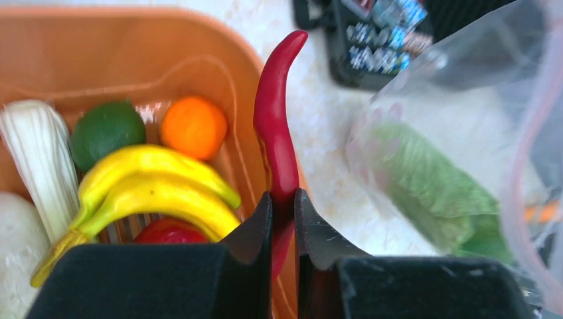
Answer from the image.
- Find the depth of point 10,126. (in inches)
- 9.8 inches
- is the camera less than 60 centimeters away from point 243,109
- yes
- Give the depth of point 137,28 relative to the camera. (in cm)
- 23.9 centimeters
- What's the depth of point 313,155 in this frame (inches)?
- 17.7 inches
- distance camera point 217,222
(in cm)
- 27.9 centimeters
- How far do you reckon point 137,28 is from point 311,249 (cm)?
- 24.9 centimeters
